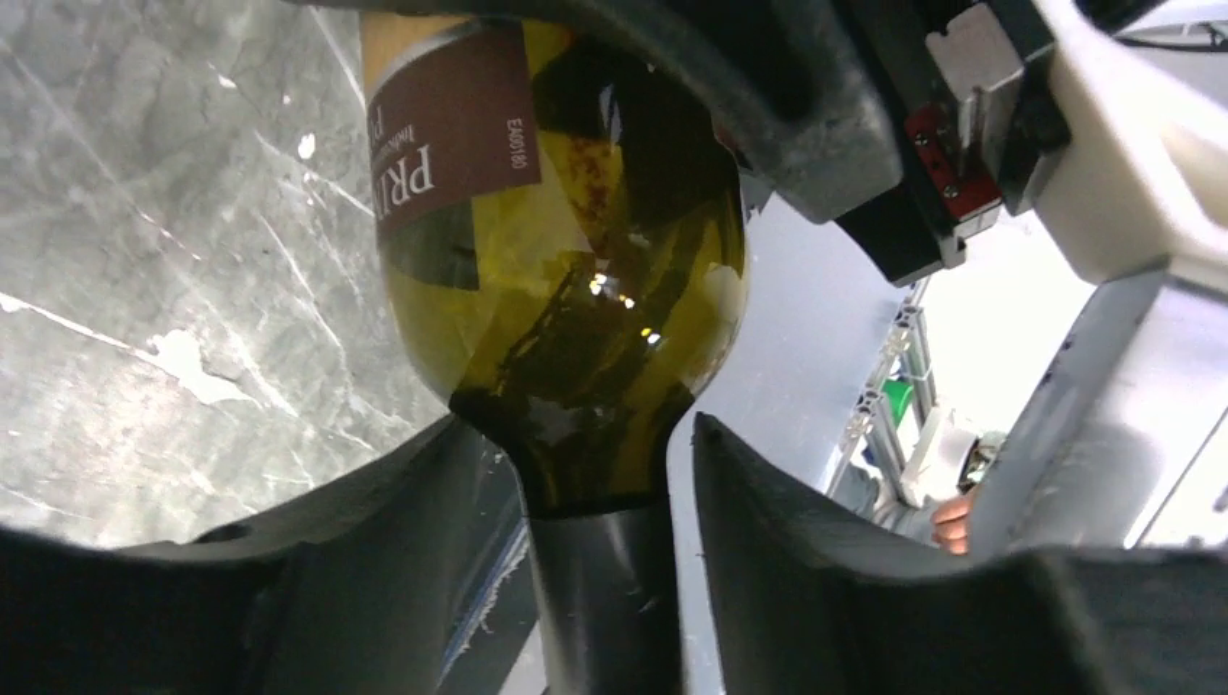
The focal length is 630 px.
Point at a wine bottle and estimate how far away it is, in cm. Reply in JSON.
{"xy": [561, 242], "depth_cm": 9.9}
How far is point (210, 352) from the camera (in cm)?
20.6
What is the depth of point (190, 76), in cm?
18.1
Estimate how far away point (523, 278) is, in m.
0.10
